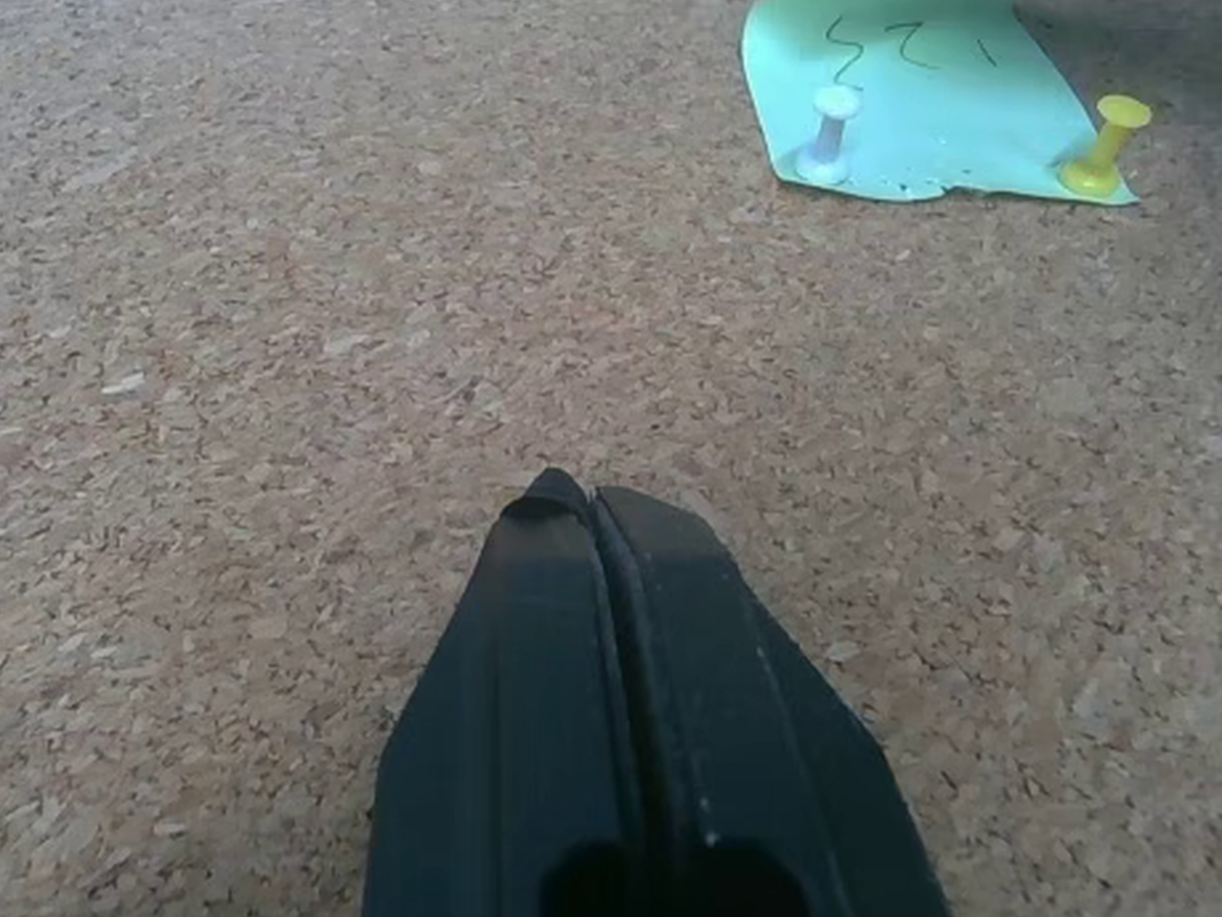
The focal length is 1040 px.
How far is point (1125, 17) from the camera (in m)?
0.175
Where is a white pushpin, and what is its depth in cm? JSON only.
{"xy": [832, 118], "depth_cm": 13.7}
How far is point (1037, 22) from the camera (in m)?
0.174
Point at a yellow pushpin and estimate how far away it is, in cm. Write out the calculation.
Location: (1090, 174)
Edge pixels: (1081, 194), (1130, 97)
Size in pixels = √((1130 - 1081)² + (194 - 97)²) = 109 px
Actual size ≈ 1.4 cm
Depth = focal length × actual size / size in pixels = 1040 × 1.4 / 109 = 13.4 cm
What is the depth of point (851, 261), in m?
0.133
